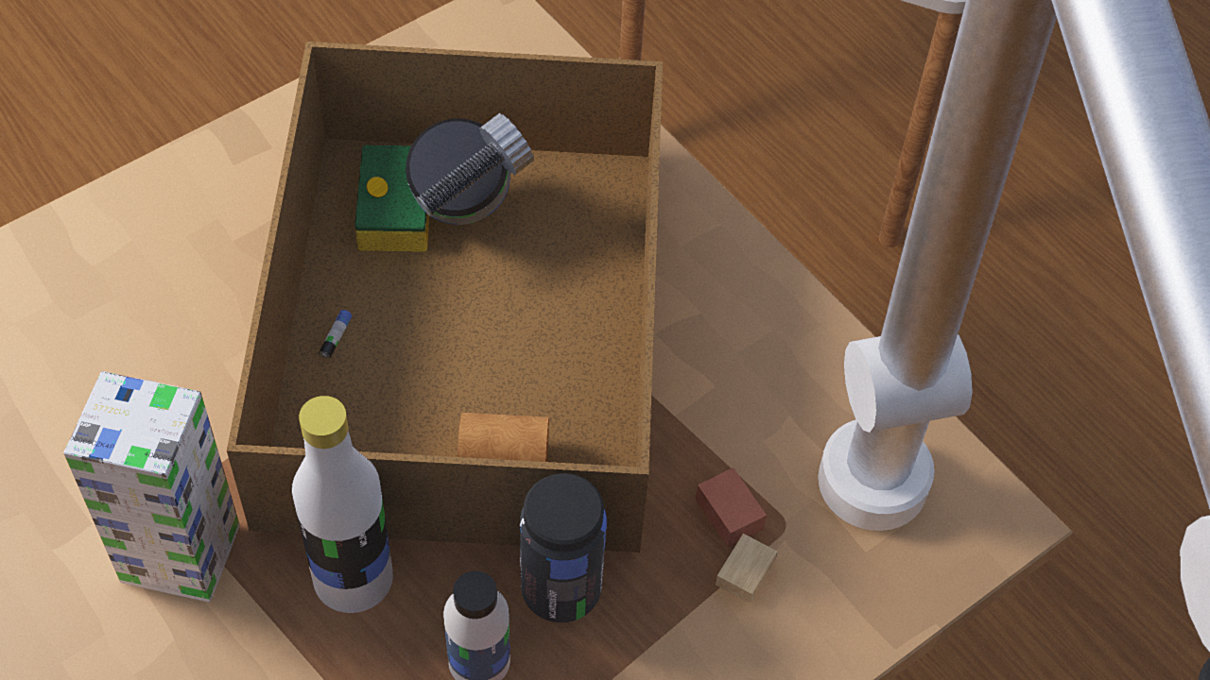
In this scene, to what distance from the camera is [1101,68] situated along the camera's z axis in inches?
31.73

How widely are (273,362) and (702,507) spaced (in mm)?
355

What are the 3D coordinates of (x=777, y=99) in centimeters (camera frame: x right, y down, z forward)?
(24.4, -34.0, 244.7)

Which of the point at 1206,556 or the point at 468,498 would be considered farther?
the point at 468,498

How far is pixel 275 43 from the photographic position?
2.474m

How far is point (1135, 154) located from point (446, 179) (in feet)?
2.336

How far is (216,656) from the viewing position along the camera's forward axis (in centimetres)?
126.7

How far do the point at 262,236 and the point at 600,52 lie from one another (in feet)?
3.576

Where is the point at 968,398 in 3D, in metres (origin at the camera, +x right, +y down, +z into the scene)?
(0.257, 0.041, 1.222)

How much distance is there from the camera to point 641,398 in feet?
4.361

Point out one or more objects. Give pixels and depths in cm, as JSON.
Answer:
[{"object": "bottle", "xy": [476, 629], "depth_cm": 118.7}, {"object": "jar", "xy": [562, 548], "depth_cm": 119.3}]

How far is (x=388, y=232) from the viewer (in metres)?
1.455

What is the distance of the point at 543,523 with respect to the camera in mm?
1194

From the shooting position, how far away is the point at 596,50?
2.488 m

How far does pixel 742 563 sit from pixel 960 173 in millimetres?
399

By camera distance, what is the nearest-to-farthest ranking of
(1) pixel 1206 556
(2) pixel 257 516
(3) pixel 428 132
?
(1) pixel 1206 556
(2) pixel 257 516
(3) pixel 428 132

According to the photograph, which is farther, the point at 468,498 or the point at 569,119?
the point at 569,119

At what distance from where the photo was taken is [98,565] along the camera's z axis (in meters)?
1.306
